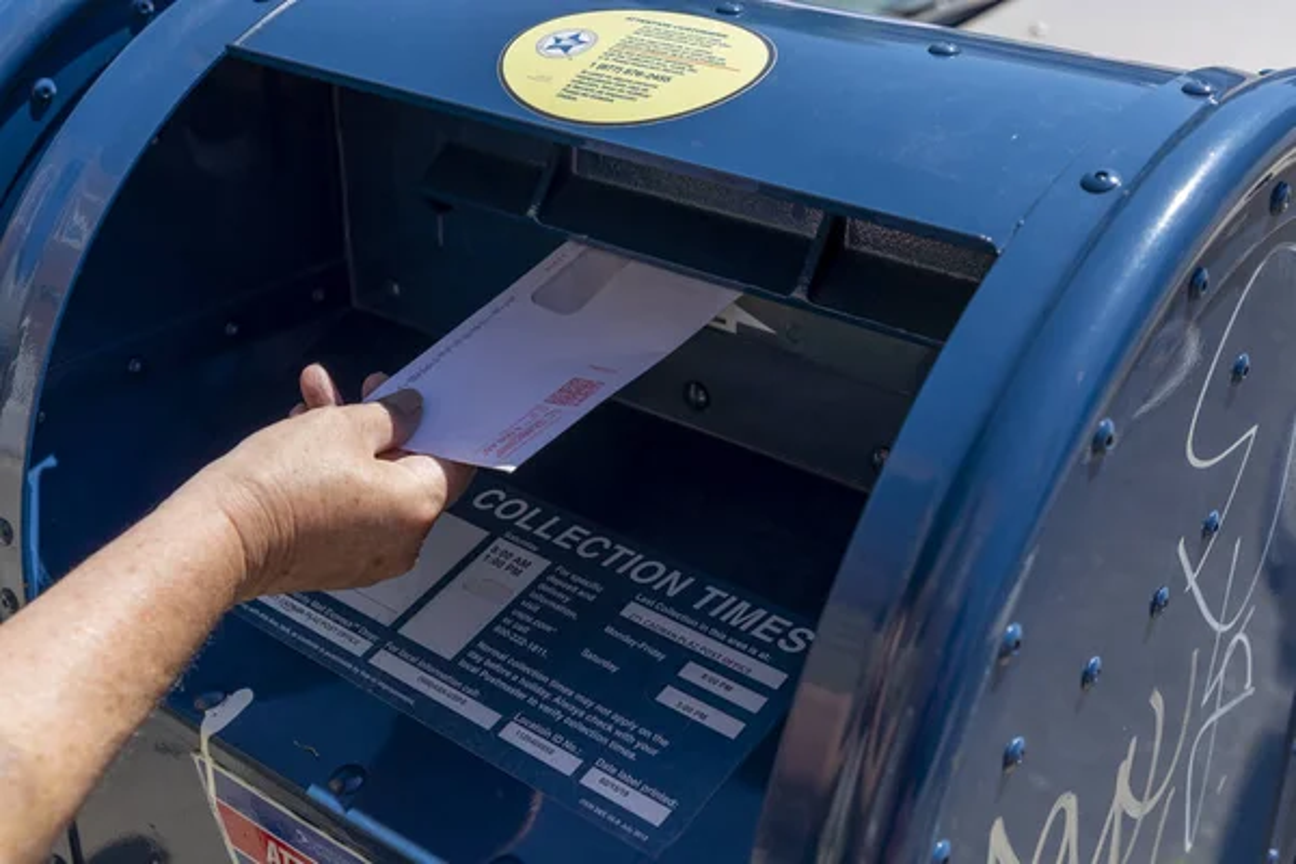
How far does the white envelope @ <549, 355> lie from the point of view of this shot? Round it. That's 118 centimeters.
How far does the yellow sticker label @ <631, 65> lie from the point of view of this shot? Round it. That's 110 centimeters.
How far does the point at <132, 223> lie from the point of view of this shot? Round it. That's 127 centimeters.
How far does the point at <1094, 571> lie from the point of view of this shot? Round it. That's 99 centimeters.
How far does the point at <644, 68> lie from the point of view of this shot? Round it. That's 109 centimeters.
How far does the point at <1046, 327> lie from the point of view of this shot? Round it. That's 92 centimeters.
